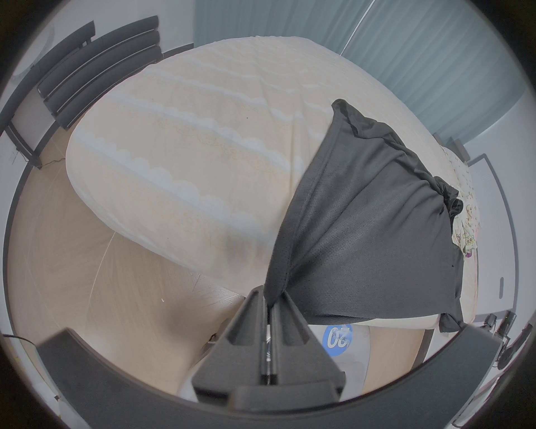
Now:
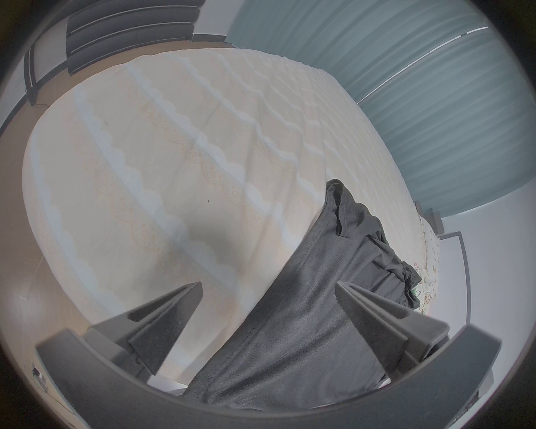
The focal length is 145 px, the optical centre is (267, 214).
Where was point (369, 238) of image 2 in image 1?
[386, 142]
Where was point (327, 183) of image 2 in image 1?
[332, 104]
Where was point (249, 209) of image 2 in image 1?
[278, 119]
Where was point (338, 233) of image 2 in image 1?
[356, 135]
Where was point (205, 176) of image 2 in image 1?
[239, 107]
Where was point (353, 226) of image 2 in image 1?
[367, 130]
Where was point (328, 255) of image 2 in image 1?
[353, 146]
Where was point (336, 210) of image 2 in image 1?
[347, 120]
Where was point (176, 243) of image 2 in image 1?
[233, 140]
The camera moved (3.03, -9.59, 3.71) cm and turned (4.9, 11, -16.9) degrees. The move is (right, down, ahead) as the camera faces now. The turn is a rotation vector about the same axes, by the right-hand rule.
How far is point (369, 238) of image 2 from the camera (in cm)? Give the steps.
Match in image 1: (386, 142)
Lens distortion: too large to triangulate
Estimated depth: about 23.1 cm
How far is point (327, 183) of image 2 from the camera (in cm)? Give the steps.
Match in image 1: (332, 104)
Lens distortion: too large to triangulate
Estimated depth: about 21.5 cm
